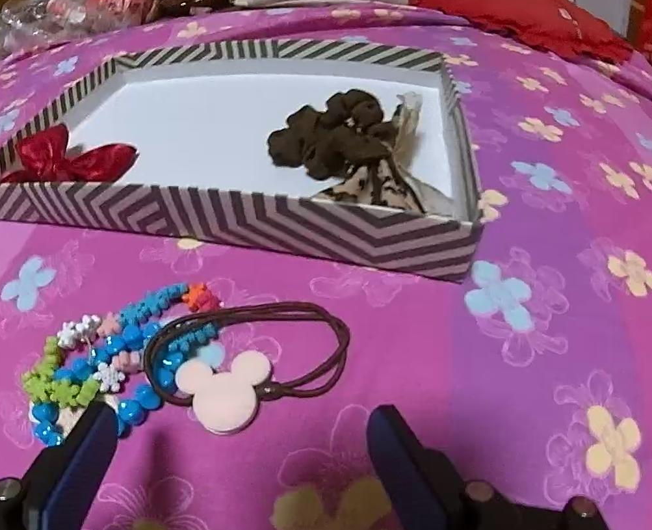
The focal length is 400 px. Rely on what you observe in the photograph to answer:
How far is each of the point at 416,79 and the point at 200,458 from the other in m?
0.33

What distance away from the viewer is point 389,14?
0.47m

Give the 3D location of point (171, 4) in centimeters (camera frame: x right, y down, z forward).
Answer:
(-31.1, -61.5, 72.6)

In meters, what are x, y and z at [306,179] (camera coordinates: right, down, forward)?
(-0.010, -0.050, 0.229)

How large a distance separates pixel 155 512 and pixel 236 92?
0.32 m

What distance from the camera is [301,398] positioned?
143mm

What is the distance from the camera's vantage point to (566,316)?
169 mm

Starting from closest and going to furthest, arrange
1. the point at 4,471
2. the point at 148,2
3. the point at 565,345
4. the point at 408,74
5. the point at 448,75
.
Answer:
the point at 4,471, the point at 565,345, the point at 448,75, the point at 408,74, the point at 148,2

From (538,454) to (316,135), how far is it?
0.19 m

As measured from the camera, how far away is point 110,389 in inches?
5.39

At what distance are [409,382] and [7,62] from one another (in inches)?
39.19

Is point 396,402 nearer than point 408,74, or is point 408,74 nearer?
point 396,402

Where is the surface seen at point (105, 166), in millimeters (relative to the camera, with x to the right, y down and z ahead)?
(-144, -71, 233)

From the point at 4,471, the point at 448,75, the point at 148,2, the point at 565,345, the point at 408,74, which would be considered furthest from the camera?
the point at 148,2

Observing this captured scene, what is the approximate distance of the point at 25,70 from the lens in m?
0.54

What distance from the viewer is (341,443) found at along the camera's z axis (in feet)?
0.43

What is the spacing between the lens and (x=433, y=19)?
0.50 metres

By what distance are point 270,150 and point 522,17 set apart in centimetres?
54.9

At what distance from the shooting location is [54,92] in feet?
1.27

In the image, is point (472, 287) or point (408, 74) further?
point (408, 74)

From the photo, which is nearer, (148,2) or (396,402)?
(396,402)

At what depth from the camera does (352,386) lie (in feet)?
0.48

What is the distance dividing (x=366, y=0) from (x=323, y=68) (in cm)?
53.3
